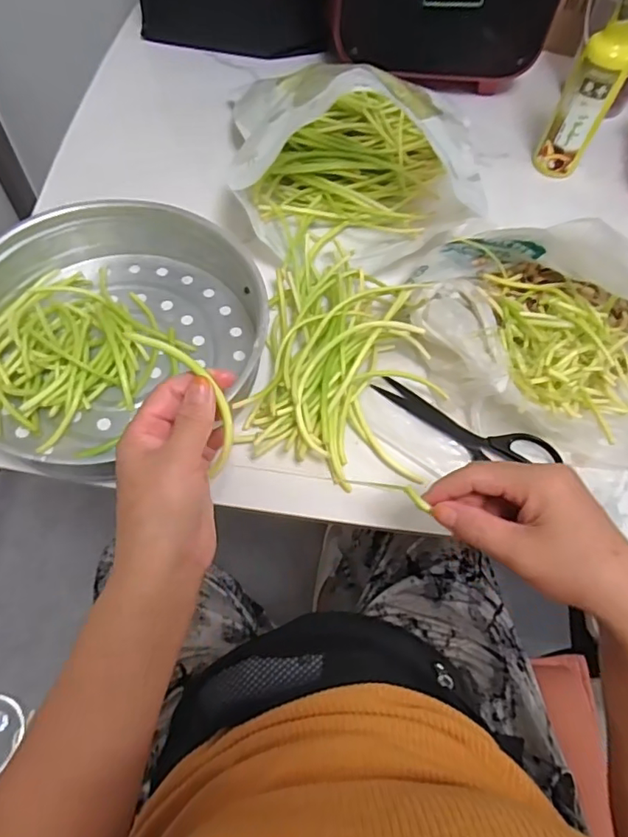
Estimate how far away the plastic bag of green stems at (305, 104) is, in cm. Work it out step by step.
Edges: (229, 175), (480, 175)
Actual size ≈ 25.1 cm
Size in pixels = 480 − 229 = 251 px
Focal length ≈ 540 px
Distance from the camera = focal length × actual size ÷ size in pixels = 540 × 25.1 ÷ 251 = 54.0 cm
